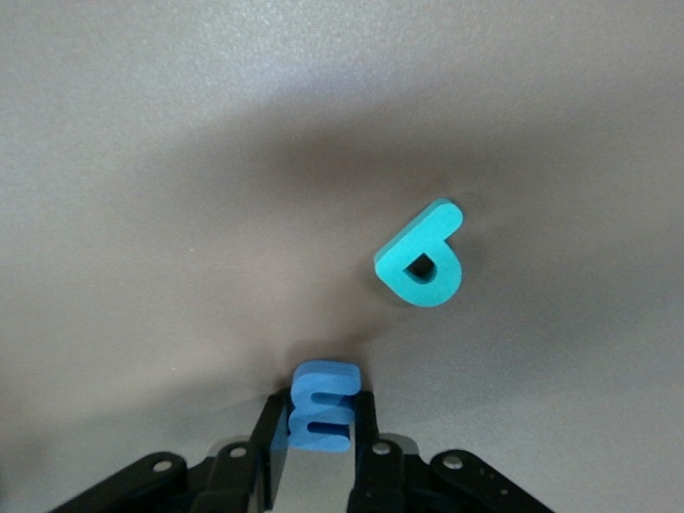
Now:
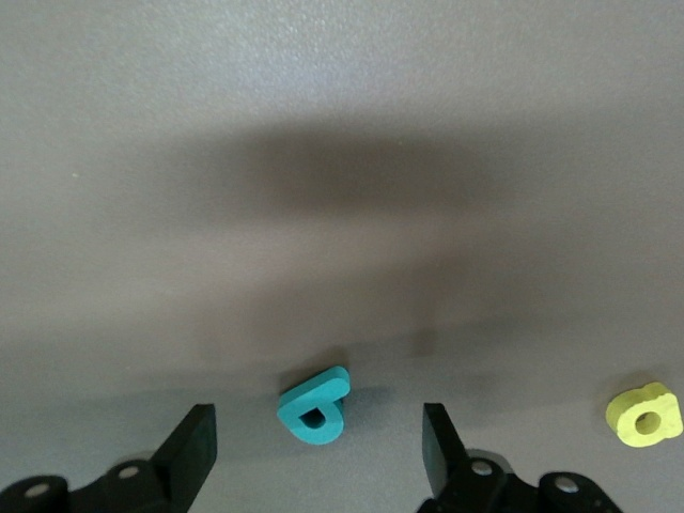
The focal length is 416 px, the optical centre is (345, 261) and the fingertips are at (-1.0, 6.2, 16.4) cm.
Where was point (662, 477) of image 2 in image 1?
out of view
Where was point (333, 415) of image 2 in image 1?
[446, 260]
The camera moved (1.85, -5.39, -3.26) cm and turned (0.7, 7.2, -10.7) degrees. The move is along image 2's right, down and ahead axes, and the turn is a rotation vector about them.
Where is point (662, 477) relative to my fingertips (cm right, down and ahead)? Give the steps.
Match in image 1: out of view, so can't triangulate
Depth by eye ≈ 18.6 cm
Right of the camera ≈ 14.3 cm
Down from the camera ≈ 9.8 cm
Offset = (right, down, depth) - fingertips = (14.3, 9.8, 18.6) - (-1.0, 6.2, 16.4) = (15.3, 3.6, 2.2) cm
Would the fingertips close on that exact spot? no
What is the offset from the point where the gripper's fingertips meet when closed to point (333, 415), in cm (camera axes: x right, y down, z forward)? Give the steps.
Match in image 1: (446, 260)
Lens distortion: small
Without the rotation = (446, 260) rotated by (-0.7, -7.2, 10.7) degrees = (390, 279)
Parallax in y = 279 - 415 = -136 px
Pixels from centre = 279 - 261 = 18 px
Depth = (focal length × move down - pixels from centre × move ahead) / parallax = (416 × (-5.39) - 18 × (-3.26)) / (-136) = (-2242.24 - (-58.68)) / (-136) = -2183.56 / (-136) = 16.1 cm
Right of the camera = (x - centre x) × depth / focal length = (333 - 345) × 16.1 / 416 = -0.5 cm
Down from the camera = (y - centre y) × depth / focal length = (415 - 261) × 16.1 / 416 = 6.0 cm
Offset = (right, down, depth) - fingertips = (-0.5, 6.0, 16.1) - (-1.0, 6.2, 16.4) = (0.5, -0.2, -0.3) cm
Would the fingertips close on that exact spot? yes
